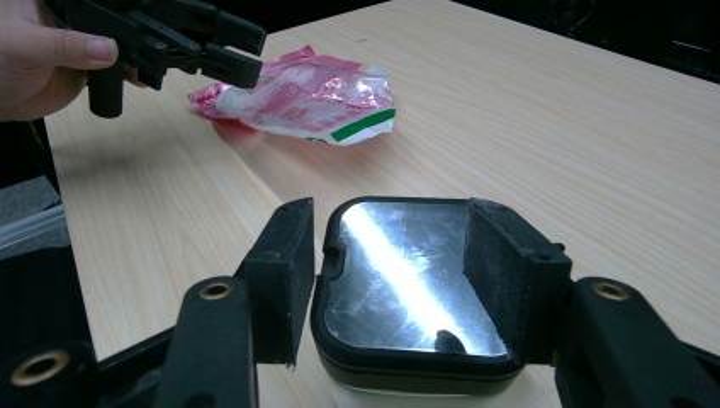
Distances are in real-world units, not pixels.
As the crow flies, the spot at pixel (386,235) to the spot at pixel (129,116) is 35 centimeters.
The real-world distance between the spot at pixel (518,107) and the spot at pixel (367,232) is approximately 28 centimeters.
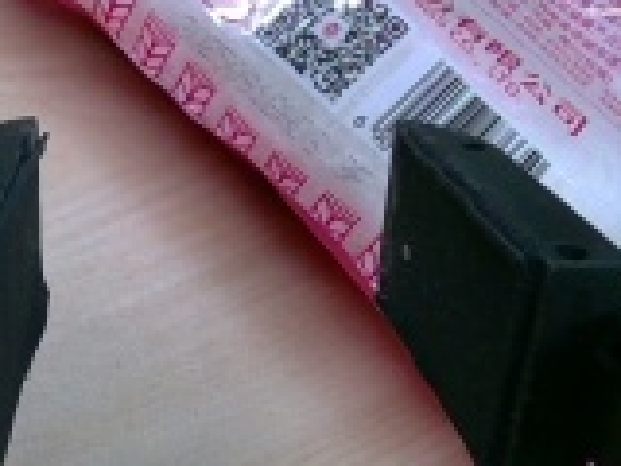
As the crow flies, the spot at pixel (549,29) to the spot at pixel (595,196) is 4 centimeters.
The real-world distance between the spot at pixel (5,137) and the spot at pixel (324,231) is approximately 7 centimeters.
